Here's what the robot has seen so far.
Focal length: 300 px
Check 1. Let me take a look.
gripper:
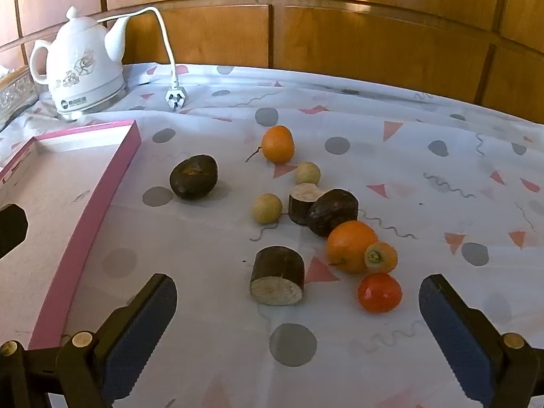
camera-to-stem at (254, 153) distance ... 329 mm
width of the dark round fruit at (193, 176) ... 47 mm
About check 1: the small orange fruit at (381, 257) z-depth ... 186 mm
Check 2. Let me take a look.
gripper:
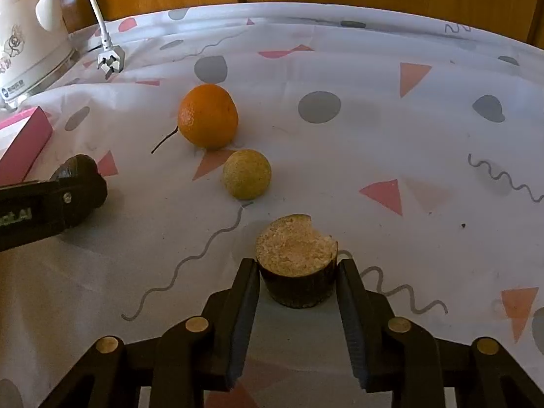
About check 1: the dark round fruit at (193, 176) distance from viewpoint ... 264 mm
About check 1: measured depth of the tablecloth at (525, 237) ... 256 mm
